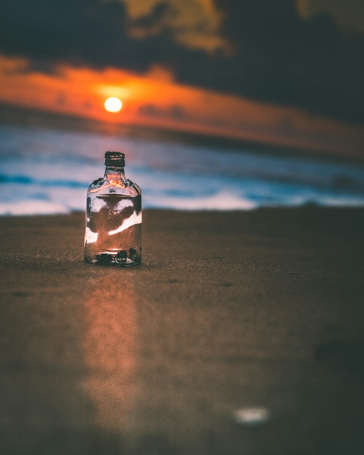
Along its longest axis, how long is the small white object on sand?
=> 1.2 in
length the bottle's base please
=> 2.9 in
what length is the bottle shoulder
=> 2.7 in
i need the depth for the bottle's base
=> 39.3 in
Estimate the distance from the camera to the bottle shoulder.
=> 39.7 in
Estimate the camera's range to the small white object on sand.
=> 25.0 in
